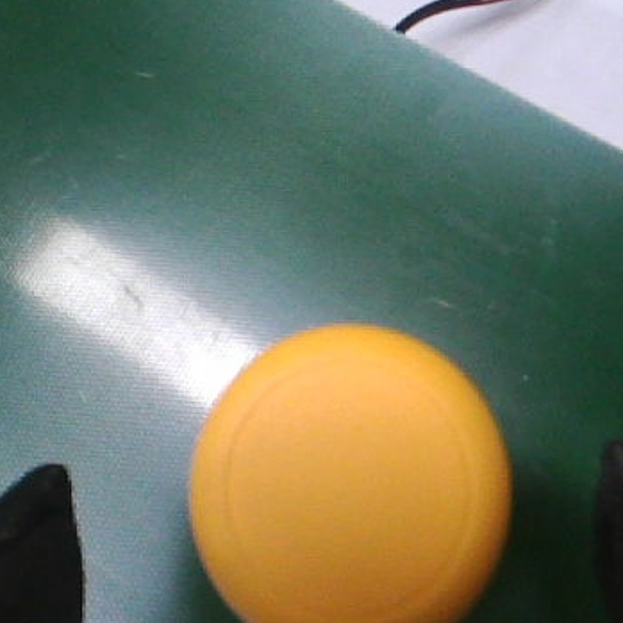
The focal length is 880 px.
[INFO] viewer distance to the yellow button at (352,477): 11.2 cm
[INFO] the yellow button at (352,477) grip opening: 4.3 cm
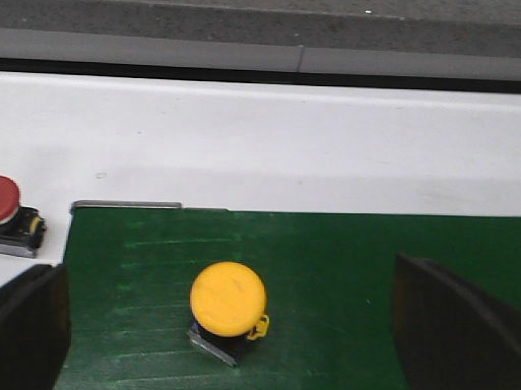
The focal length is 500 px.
[INFO] viewer distance to the green conveyor belt at (324,378): 30.1 cm
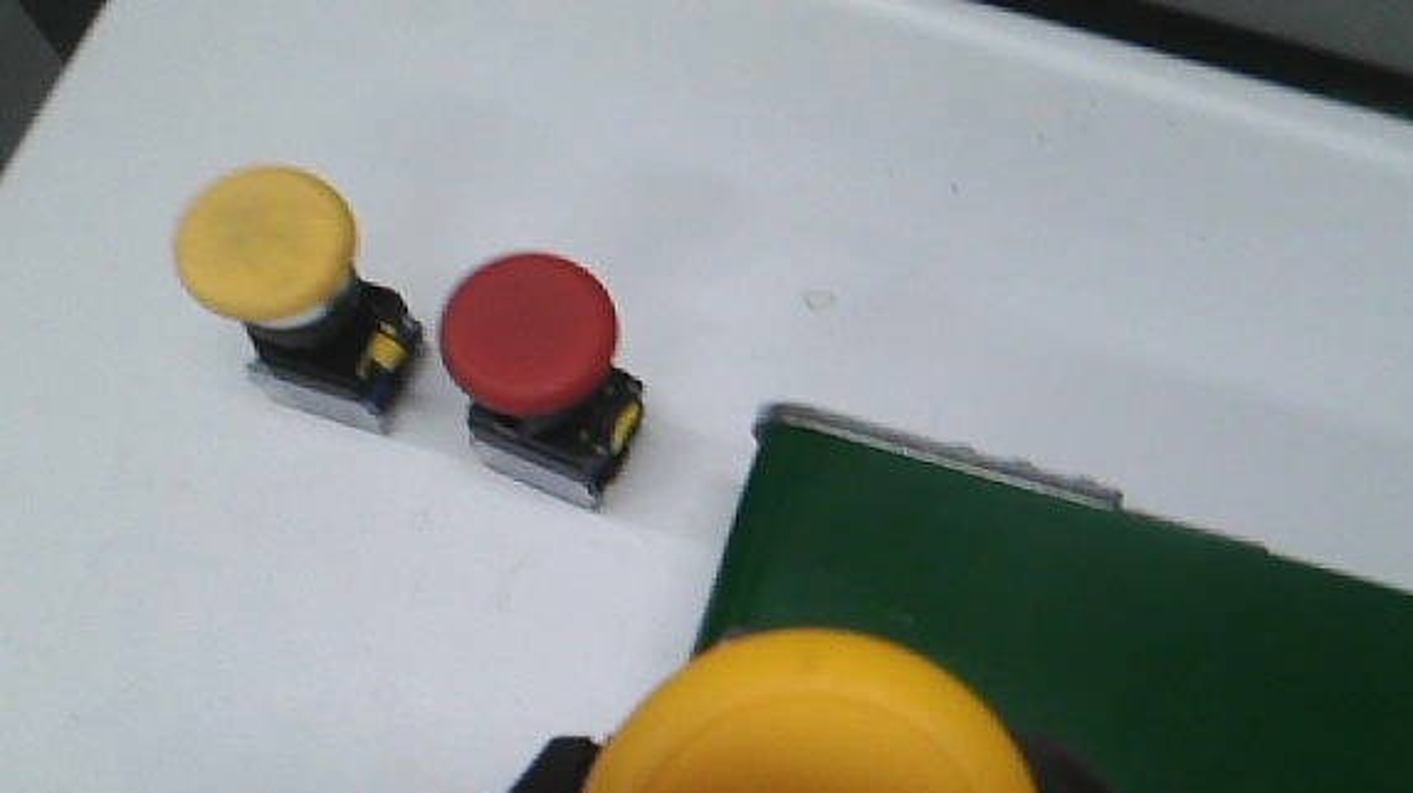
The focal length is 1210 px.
[INFO] viewer distance to the yellow button at (265,240): 26.1 cm
